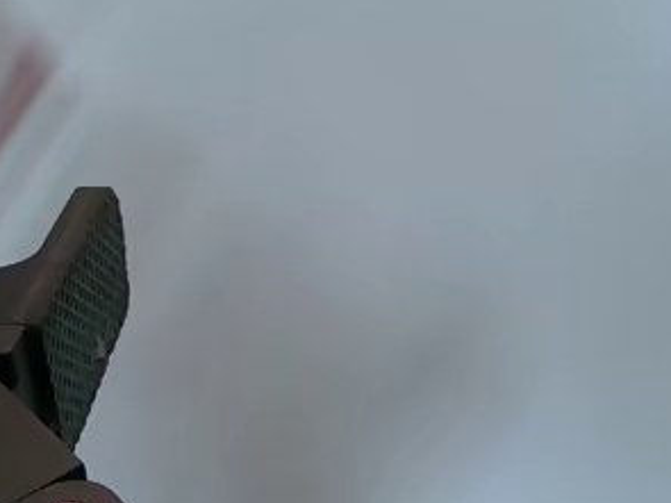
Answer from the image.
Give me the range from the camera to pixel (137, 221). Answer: 16.2 in.
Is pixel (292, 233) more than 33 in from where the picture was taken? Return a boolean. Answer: False
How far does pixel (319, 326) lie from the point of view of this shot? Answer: 16.3 in.
